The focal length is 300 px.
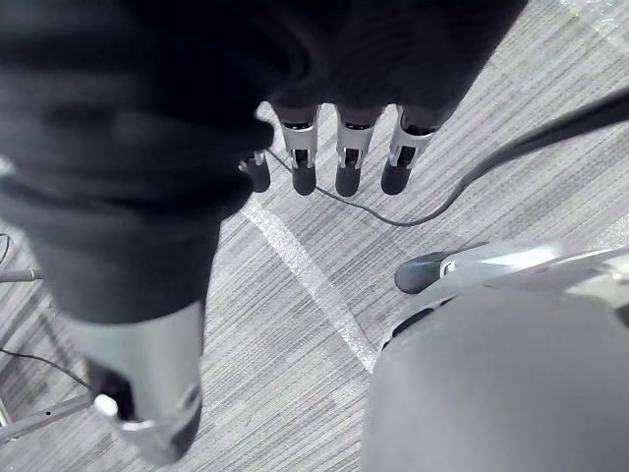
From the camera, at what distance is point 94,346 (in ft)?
0.207

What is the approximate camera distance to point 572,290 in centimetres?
16.1

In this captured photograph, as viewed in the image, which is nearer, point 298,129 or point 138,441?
point 138,441

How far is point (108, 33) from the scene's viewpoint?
40mm

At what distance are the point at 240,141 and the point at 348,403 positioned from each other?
649 millimetres

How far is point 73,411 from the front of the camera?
707 millimetres

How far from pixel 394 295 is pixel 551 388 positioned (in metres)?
0.478

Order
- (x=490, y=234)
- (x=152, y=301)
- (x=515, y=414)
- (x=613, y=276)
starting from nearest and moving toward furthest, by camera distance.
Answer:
(x=152, y=301) < (x=515, y=414) < (x=613, y=276) < (x=490, y=234)

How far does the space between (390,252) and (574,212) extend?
1.022 ft

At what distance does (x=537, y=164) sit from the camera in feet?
1.724

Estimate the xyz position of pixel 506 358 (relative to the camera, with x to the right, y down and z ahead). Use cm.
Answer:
(9.5, 5.3, 14.1)

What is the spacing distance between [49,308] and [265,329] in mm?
696

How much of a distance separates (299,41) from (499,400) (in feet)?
0.481

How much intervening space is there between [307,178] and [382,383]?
139 mm

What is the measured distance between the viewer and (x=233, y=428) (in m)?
0.680

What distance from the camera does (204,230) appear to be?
6.3cm

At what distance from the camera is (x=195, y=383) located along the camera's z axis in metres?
0.077

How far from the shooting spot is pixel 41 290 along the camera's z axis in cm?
88.6

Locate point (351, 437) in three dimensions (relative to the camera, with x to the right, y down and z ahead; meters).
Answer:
(0.091, 0.382, 0.599)

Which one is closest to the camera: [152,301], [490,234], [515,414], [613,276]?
[152,301]

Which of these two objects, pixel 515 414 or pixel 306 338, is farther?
pixel 306 338

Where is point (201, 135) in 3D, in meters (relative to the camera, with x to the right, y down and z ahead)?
(-0.018, -0.020, 0.052)

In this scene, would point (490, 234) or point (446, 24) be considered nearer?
point (446, 24)
